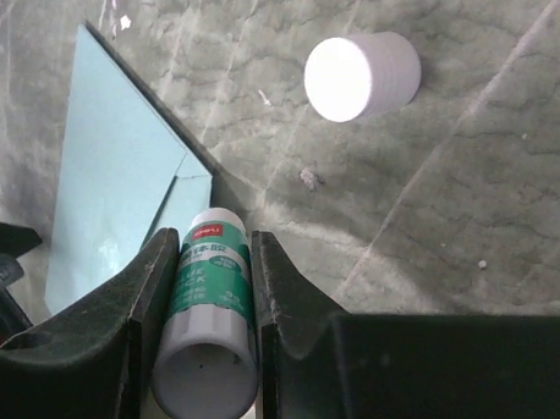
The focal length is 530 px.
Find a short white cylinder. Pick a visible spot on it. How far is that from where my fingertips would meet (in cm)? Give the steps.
Where the fingertips would meet: at (220, 241), depth ≈ 14.9 cm
Short white cylinder: at (361, 77), depth ≈ 11.7 cm
Forward = object depth - fingertip depth = 11.7 - 14.9 = -3.2 cm
Right of the fingertips ≈ 3.2 cm
Down from the fingertips ≈ -4.0 cm
Straight-line distance = sqrt(forward^2 + right^2 + down^2) = sqrt((-3.2)^2 + 3.2^2 + (-4.0)^2) = 6.0 cm
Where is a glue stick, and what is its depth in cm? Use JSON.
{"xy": [207, 312], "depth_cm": 10.1}
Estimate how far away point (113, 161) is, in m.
0.255
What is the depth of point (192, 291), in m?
0.110
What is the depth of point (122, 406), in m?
0.070
